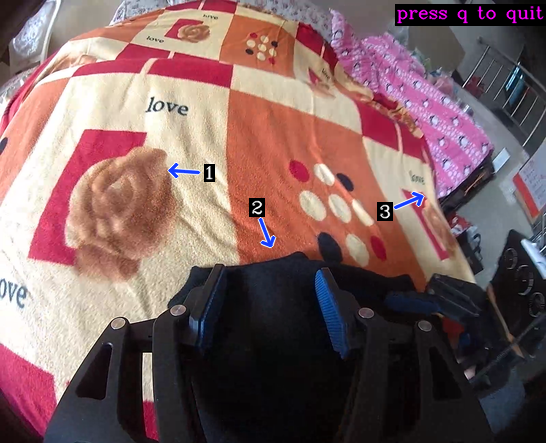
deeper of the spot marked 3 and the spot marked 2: spot marked 3
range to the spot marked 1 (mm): 172
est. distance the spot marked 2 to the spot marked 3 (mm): 379
